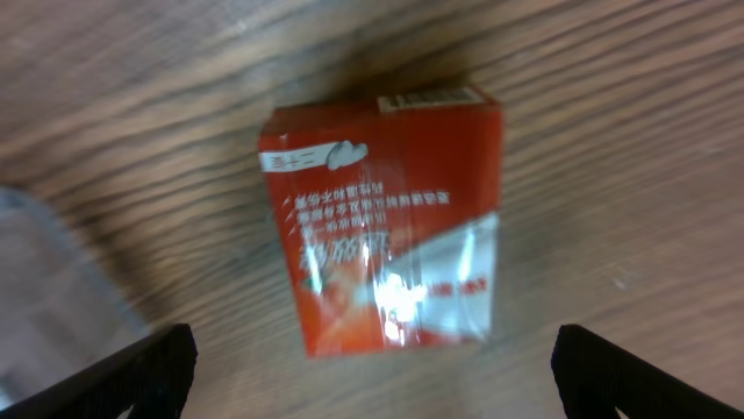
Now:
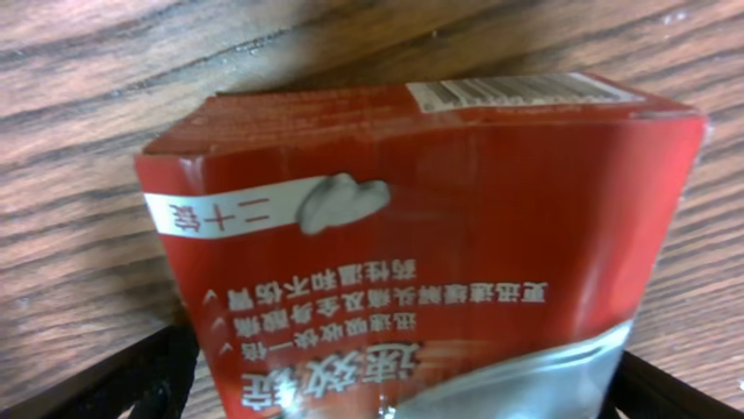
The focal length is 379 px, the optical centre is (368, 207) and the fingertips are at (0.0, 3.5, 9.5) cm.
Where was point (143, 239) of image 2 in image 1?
[232, 194]
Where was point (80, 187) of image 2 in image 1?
[199, 164]
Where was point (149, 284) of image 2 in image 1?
[233, 224]
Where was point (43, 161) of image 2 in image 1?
[180, 150]
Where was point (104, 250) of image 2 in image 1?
[210, 202]
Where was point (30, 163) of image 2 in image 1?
[173, 151]
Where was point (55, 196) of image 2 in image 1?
[185, 169]
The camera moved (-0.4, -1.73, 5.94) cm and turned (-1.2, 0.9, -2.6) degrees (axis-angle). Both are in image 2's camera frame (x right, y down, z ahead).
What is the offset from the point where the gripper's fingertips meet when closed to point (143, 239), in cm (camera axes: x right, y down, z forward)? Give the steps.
Match in image 1: (232, 194)
Lens distortion: small
With the camera's turn undone = (232, 194) rotated by (1.2, -0.9, 2.6) degrees = (226, 180)
Disparity in x = 226 - 143 = 83 px
Pixels from centre = 226 - 368 = -142 px
Depth = (focal length * move right - pixels from centre * move ahead) / disparity = (379 * (-0.4) - (-142) * 5.94) / 83 = (-151.6 - (-843.48)) / 83 = 691.88 / 83 = 8.3 cm
Right of the camera = (x - centre x) * depth / focal length = (143 - 368) * 8.3 / 379 = -4.9 cm
Down from the camera = (y - centre y) * depth / focal length = (239 - 207) * 8.3 / 379 = 0.7 cm
From the fingertips = (right, down, depth) - fingertips = (-4.9, 0.7, 8.3) - (0.0, 3.5, 9.5) = (-4.9, -2.8, -1.2) cm
Between the fingers? no
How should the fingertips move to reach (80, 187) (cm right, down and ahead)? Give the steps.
Match in image 1: (199, 164)
Lens distortion: small
With the camera's turn undone = (199, 164) rotated by (1.2, -0.9, 2.6) degrees = (194, 148)
Disparity in x = 194 - 80 = 114 px
Pixels from centre = 194 - 368 = -174 px
Depth = (focal length * move right - pixels from centre * move ahead) / disparity = (379 * (-0.4) - (-174) * 5.94) / 114 = (-151.6 - (-1033.56)) / 114 = 881.96 / 114 = 7.7 cm
Right of the camera = (x - centre x) * depth / focal length = (80 - 368) * 7.7 / 379 = -5.9 cm
Down from the camera = (y - centre y) * depth / focal length = (187 - 207) * 7.7 / 379 = -0.4 cm
From the fingertips = (right, down, depth) - fingertips = (-5.9, -0.4, 7.7) - (0.0, 3.5, 9.5) = (-5.9, -3.9, -1.8) cm
Between the fingers? no
